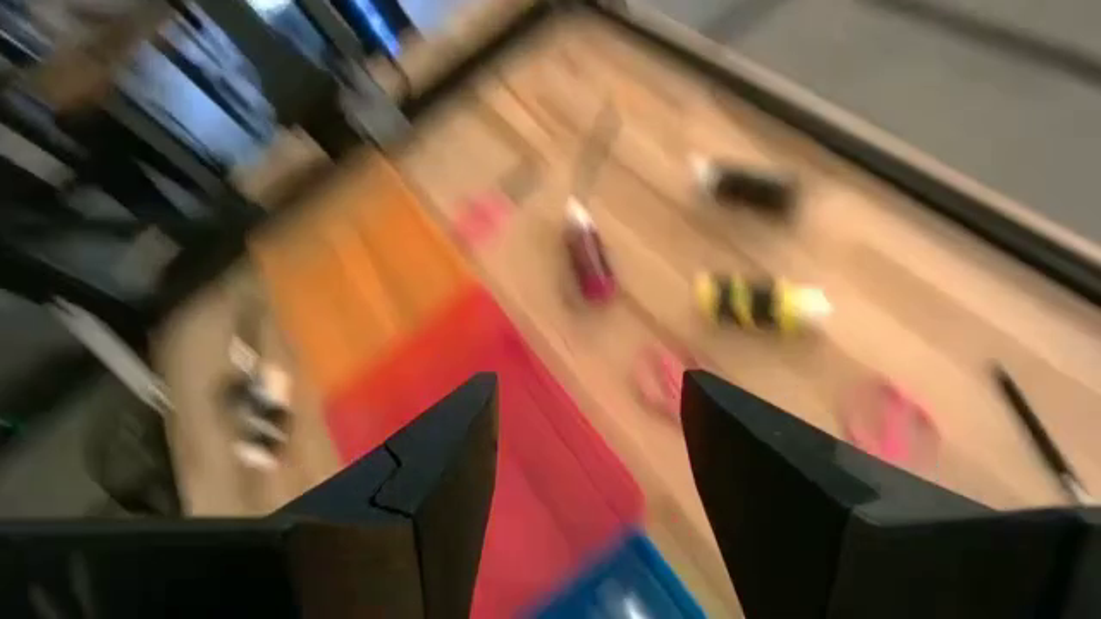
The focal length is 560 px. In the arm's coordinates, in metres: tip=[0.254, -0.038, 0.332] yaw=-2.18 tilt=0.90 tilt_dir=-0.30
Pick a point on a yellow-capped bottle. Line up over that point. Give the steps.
Yellow-capped bottle: pixel (769, 303)
Where the gripper would land: (741, 545)
Offset right in the picture: about 0.050 m
Offset up in the picture: about 0.174 m
Picture right, in the arm's axes = (cos(yaw), sin(yaw)) = (cos(-2.18), sin(-2.18)) = (-0.572, -0.820)
Picture up, in the arm's axes = (-sin(yaw), cos(yaw)) = (0.820, -0.572)
Move = offset right * picture right + offset up * picture up = 0.050 * (-0.572, -0.820) + 0.174 * (0.820, -0.572) = (0.114, -0.141) m
Goal = tip + move = (0.254, -0.038) + (0.114, -0.141) = (0.368, -0.179) m
Distance to move = sqrt(0.114^2 + (-0.141)^2) = 0.181 m
Lined up before the move (within 0.02 m)? 0.181 >= 0.02, so no
